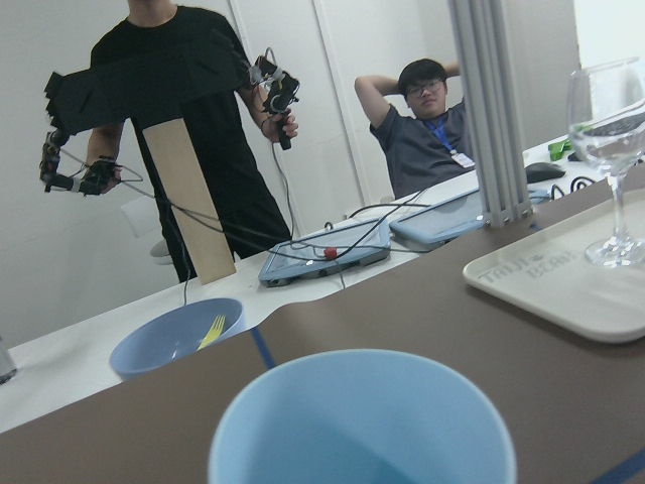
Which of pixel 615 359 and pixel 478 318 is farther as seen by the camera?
pixel 478 318

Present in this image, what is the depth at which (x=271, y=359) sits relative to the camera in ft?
1.682

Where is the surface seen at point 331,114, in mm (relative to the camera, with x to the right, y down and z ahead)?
(43, -700, 2521)

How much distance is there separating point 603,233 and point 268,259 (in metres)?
0.720

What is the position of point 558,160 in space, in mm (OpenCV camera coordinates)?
(650, -231, 1292)

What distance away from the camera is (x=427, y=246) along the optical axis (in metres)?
0.938

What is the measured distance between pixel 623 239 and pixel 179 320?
0.626 metres

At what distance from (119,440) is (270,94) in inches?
37.04

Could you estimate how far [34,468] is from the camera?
0.448 m

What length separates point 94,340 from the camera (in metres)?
1.023

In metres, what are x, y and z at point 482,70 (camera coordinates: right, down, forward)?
(0.208, -0.228, 0.612)

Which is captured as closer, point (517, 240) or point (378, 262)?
point (517, 240)

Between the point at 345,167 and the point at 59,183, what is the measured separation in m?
1.637

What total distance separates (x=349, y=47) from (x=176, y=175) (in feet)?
5.610

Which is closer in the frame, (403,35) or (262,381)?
(262,381)

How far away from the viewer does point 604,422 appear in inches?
12.18

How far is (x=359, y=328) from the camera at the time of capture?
52.3cm

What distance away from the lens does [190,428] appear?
0.438m

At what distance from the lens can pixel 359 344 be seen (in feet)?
1.609

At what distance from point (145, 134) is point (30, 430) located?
2.338 feet

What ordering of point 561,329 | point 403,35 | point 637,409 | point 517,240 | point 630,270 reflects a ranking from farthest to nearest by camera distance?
1. point 403,35
2. point 517,240
3. point 630,270
4. point 561,329
5. point 637,409

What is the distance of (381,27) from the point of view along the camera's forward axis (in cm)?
252.0

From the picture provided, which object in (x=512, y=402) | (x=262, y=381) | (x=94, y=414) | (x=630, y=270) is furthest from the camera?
(x=94, y=414)
